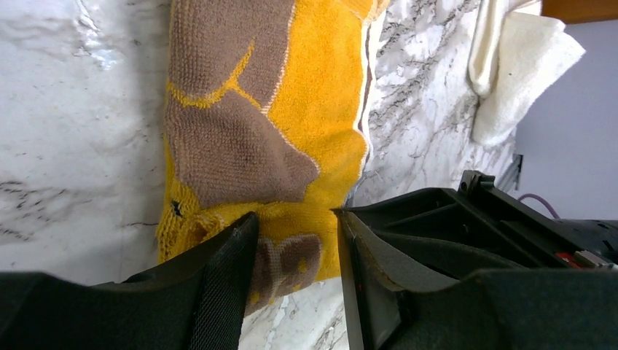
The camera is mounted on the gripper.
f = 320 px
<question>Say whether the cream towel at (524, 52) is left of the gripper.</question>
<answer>no</answer>
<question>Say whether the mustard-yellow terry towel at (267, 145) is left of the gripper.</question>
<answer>yes</answer>
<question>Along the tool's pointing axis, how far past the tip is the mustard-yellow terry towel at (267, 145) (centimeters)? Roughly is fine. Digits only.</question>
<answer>2</answer>
